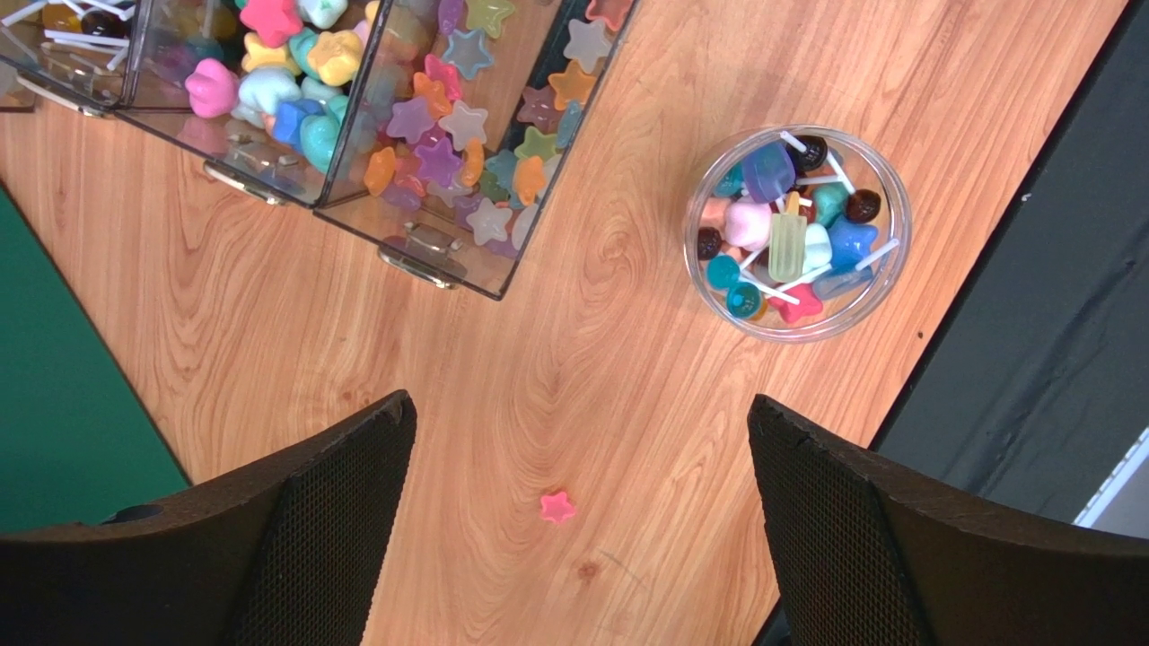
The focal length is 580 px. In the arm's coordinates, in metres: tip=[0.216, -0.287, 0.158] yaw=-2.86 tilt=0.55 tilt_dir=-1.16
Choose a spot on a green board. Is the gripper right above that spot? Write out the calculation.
Green board: at (90, 465)
Spot straight below the gripper: (606, 269)
Error right in the picture: about -0.298 m
Error up in the picture: about -0.122 m
Picture right, in the arm's axes = (cos(yaw), sin(yaw)) = (cos(-2.86), sin(-2.86)) = (-0.961, -0.278)
Picture up, in the arm's axes = (-sin(yaw), cos(yaw)) = (0.278, -0.961)
Move = error right * picture right + error up * picture up = -0.298 * (-0.961, -0.278) + (-0.122) * (0.278, -0.961) = (0.252, 0.200) m
New position = tip + move = (0.216, -0.287) + (0.252, 0.200) = (0.468, -0.087) m
Distance to move = sqrt(0.252^2 + 0.200^2) = 0.322 m
Lined up (within 0.02 m)? 0.322 >= 0.02, so no
